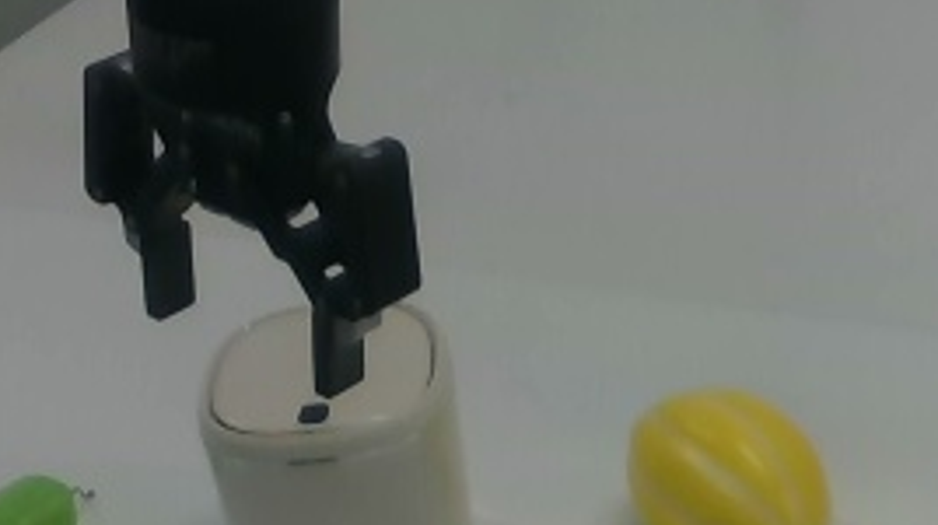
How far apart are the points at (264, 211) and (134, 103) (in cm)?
8.1
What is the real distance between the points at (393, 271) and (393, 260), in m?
0.004
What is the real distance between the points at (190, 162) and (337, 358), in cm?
8.9
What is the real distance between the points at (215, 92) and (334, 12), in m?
0.05
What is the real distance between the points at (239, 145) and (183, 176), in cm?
3.4
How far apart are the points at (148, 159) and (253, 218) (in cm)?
8.7
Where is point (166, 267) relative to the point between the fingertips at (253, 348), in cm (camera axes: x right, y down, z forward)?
-3.5, -3.2, 1.0
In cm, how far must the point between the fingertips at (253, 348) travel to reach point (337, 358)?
5.4
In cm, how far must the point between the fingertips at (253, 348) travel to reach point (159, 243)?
5.5
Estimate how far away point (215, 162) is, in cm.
77.5
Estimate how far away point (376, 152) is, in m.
0.74
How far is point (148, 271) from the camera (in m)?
0.83
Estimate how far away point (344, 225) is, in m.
0.74
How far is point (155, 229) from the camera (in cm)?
82.4
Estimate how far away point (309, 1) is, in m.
0.72
